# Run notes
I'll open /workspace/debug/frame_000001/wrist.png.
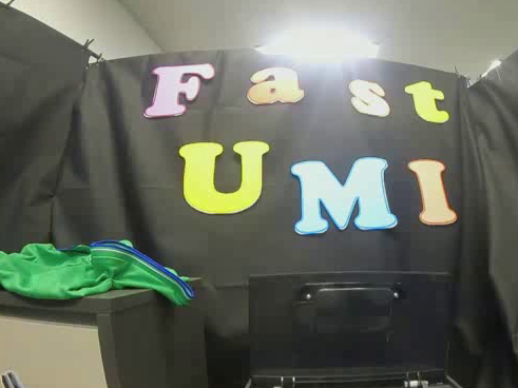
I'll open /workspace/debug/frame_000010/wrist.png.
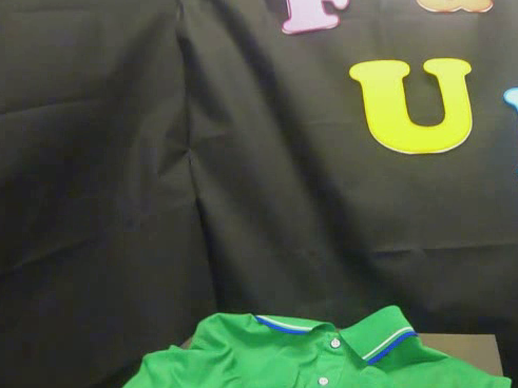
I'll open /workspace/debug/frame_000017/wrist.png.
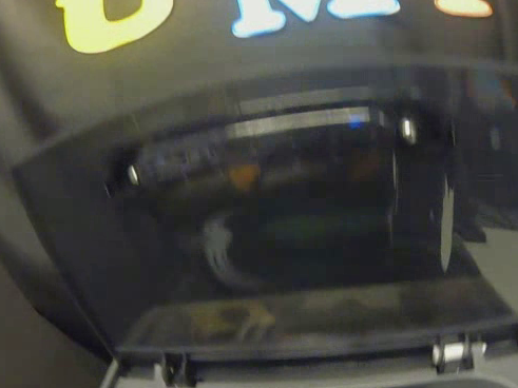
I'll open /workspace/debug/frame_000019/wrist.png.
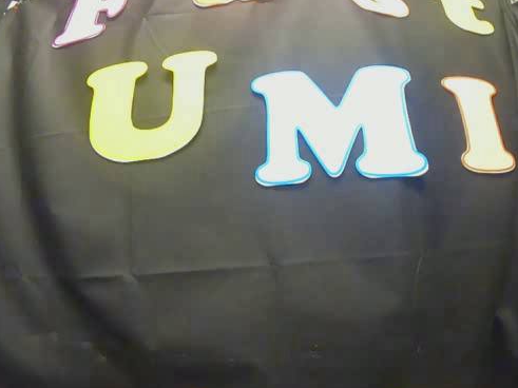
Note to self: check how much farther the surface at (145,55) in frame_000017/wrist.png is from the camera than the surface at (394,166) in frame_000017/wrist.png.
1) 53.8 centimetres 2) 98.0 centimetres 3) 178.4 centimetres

1) 53.8 centimetres

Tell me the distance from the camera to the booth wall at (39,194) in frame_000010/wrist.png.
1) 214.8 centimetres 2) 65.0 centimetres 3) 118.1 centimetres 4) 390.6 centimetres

2) 65.0 centimetres

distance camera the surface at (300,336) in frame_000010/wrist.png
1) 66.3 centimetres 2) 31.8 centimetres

2) 31.8 centimetres

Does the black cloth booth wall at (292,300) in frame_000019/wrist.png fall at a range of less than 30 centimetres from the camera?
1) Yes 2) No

2) No

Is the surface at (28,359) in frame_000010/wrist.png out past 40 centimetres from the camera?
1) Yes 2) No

1) Yes

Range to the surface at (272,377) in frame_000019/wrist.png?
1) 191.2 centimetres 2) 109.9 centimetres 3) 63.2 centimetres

3) 63.2 centimetres

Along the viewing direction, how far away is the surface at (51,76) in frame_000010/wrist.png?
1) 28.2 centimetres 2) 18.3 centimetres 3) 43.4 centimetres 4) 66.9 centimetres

4) 66.9 centimetres

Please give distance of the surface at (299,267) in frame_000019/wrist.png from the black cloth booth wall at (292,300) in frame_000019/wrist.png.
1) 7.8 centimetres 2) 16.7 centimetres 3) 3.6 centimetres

1) 7.8 centimetres

